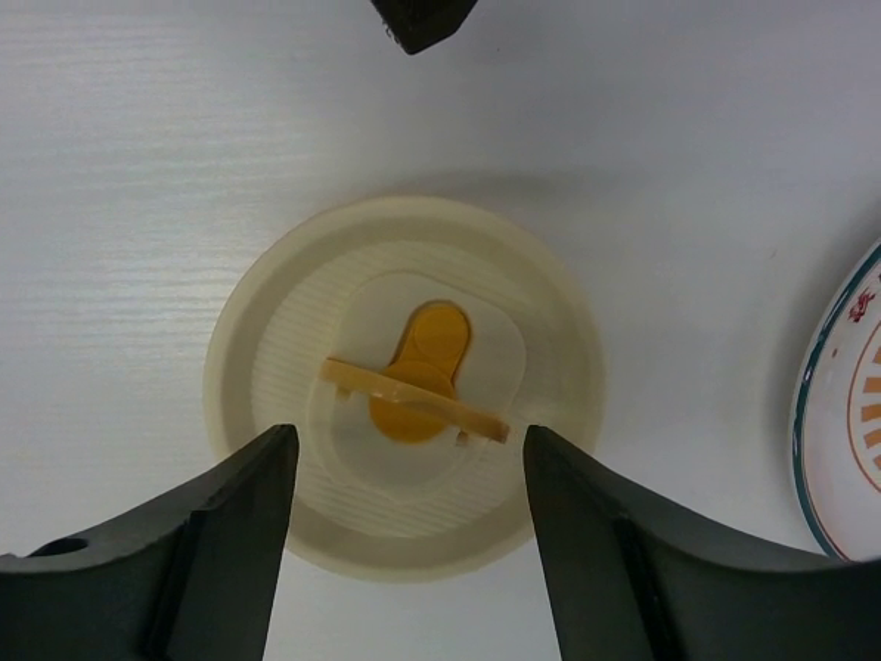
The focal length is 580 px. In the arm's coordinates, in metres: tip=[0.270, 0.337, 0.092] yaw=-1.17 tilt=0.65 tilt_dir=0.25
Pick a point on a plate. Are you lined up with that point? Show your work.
Plate: at (837, 405)
Going straight down, the gripper lands at: (402, 418)
Error right in the image ~ 0.193 m
Error up in the image ~ -0.023 m, after correcting for the viewing angle (in raw pixels, the point is above the landing spot)
Image right, in the arm's axes = (cos(yaw), sin(yaw)) = (cos(-1.17), sin(-1.17)) = (0.390, -0.921)
Image up, in the arm's axes = (-sin(yaw), cos(yaw)) = (0.921, 0.390)
Move = error right * image right + error up * image up = 0.193 * (0.390, -0.921) + (-0.023) * (0.921, 0.390) = (0.054, -0.187) m
Target = tip + move = (0.270, 0.337) + (0.054, -0.187) = (0.324, 0.150) m
Distance to move = sqrt(0.054**2 + (-0.187)**2) = 0.195 m
Lined up (within 0.02 m)? 0.195 >= 0.02, so no
